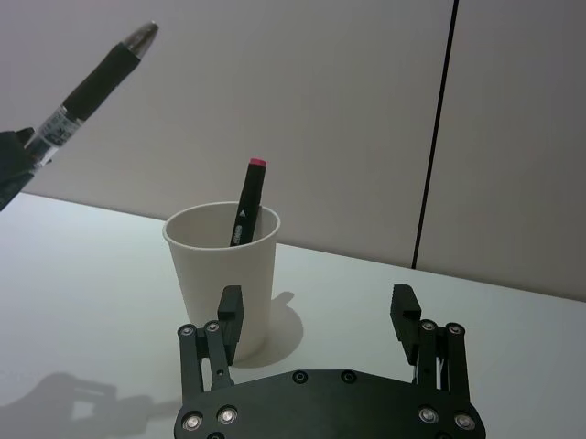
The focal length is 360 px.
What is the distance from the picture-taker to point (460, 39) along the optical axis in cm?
33.3

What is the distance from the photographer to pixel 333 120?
40.5cm

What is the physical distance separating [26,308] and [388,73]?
17.06 inches

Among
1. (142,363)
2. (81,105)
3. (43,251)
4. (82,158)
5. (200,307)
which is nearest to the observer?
(81,105)

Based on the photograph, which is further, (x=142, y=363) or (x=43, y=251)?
(x=43, y=251)

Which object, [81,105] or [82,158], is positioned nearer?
[81,105]

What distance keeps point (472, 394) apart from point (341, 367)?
10.0 cm

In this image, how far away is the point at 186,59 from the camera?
44.1 cm

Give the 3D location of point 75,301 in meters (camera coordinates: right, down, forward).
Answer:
(-0.224, 0.084, 0.365)

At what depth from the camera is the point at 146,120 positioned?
497mm

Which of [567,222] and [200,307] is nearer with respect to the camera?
[200,307]

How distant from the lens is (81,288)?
385 millimetres

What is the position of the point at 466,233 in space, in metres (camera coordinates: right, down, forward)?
(0.192, 0.016, 0.400)

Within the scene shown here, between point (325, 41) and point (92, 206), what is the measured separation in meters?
0.470

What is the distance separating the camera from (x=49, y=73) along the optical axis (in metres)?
0.526

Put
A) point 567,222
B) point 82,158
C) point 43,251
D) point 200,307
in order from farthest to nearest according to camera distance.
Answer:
1. point 82,158
2. point 43,251
3. point 567,222
4. point 200,307

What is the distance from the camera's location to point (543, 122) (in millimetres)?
334

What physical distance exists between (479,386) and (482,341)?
0.179 ft

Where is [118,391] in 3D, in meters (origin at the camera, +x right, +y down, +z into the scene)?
(-0.131, 0.128, 0.264)

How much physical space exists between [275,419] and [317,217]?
0.360 metres

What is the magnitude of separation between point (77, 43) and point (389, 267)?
0.513 metres

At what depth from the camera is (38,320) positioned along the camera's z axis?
0.335 meters

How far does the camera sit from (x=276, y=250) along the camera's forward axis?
475 mm
